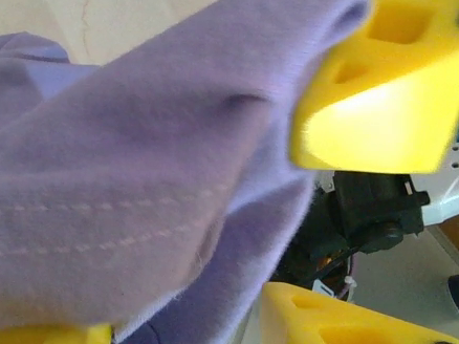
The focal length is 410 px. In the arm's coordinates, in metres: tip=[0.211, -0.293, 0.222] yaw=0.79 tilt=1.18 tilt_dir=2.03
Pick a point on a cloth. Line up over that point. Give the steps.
Cloth: at (25, 187)
Where the gripper would land: (158, 313)
Gap right in the picture ≈ -0.045 m
Gap up in the picture ≈ 0.007 m
Picture right, in the arm's axes = (cos(yaw), sin(yaw)) = (cos(0.79), sin(0.79)) = (0.704, 0.710)
Picture up, in the arm's axes = (-sin(yaw), cos(yaw)) = (-0.710, 0.704)
Move = gap right × picture right + gap up × picture up = -0.045 × (0.704, 0.710) + 0.007 × (-0.710, 0.704) = (-0.037, -0.027) m
Goal = tip + move = (0.211, -0.293) + (-0.037, -0.027) = (0.174, -0.320) m
Distance to move = √((-0.037)² + (-0.027)²) = 0.046 m
Already lined up (within 0.02 m)? 0.046 ≥ 0.02, so no
